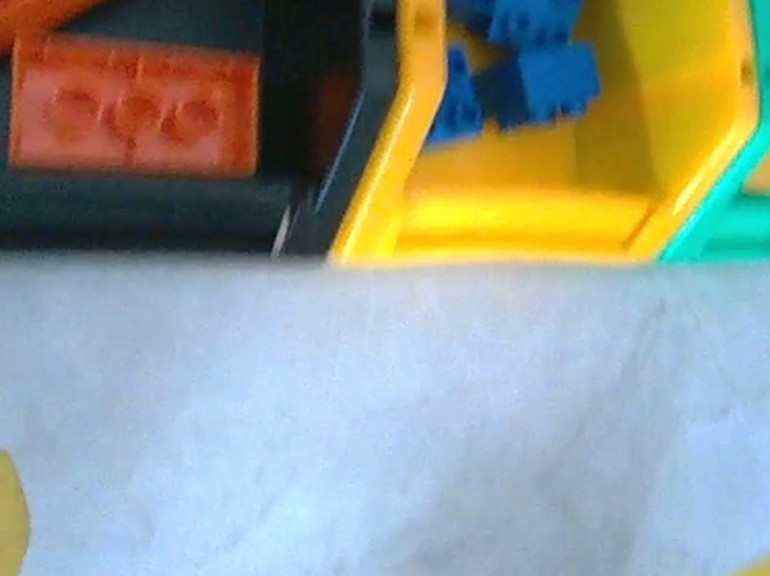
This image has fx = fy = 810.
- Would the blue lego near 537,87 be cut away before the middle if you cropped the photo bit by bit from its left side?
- No.
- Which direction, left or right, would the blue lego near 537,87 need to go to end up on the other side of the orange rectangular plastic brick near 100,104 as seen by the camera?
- Left.
